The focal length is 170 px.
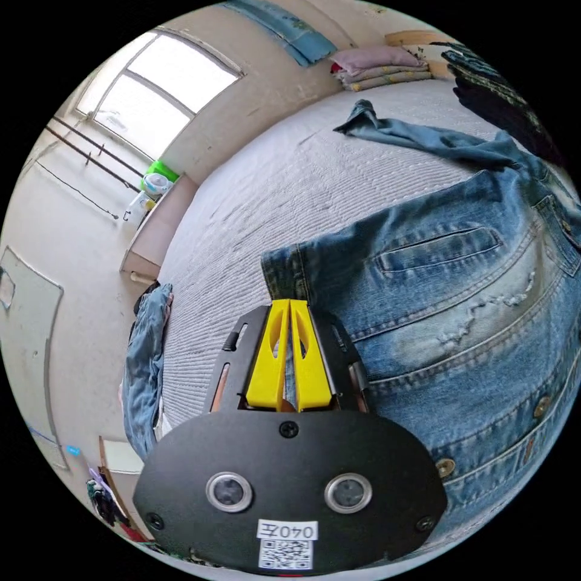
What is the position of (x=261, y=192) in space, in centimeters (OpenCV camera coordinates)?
(-10.1, -32.1, 46.9)

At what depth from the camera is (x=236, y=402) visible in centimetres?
5.8

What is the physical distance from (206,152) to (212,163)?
0.150 metres

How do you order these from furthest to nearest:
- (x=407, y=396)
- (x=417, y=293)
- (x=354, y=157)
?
(x=354, y=157) > (x=417, y=293) > (x=407, y=396)

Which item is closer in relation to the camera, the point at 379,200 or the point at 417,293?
the point at 417,293

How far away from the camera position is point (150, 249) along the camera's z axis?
102.9cm

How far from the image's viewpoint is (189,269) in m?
0.546

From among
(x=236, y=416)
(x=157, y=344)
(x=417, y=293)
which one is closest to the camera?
(x=236, y=416)

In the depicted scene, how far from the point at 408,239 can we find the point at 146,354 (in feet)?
2.334

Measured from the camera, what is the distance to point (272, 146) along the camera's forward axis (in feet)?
2.336

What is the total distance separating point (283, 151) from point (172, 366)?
2.852ft

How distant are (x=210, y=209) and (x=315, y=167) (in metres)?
0.625

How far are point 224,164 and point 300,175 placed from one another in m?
1.511

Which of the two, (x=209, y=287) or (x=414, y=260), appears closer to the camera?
(x=414, y=260)

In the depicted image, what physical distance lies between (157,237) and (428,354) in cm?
166.6

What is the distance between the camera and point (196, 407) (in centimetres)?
26.1

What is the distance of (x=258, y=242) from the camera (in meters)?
0.347

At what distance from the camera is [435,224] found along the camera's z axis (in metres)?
0.142

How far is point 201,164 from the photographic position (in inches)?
55.65

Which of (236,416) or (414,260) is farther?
(414,260)

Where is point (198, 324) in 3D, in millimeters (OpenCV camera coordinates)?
(-224, 69, 362)

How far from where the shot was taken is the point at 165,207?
1185mm

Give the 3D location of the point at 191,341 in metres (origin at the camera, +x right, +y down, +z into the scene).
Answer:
(-0.245, 0.109, 0.357)
